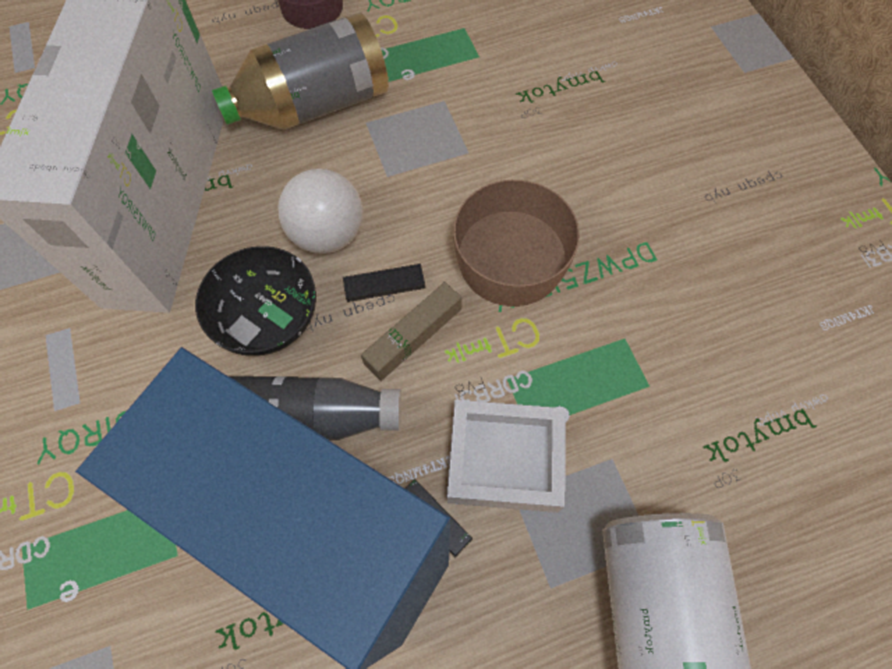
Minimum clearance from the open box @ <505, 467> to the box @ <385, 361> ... 56mm
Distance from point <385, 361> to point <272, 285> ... 121mm
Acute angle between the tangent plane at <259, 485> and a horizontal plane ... 0°
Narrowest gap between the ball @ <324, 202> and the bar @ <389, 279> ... 22mm
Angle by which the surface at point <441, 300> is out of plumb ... 90°
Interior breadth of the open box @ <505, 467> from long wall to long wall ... 51mm
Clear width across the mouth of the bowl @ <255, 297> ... 87mm
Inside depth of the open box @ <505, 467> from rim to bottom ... 19mm
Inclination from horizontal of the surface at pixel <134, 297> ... 90°
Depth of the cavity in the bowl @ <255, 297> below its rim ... 28mm
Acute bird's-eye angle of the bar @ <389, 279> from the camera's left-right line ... 11°
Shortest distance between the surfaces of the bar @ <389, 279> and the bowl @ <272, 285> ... 26mm
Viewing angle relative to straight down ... 24°
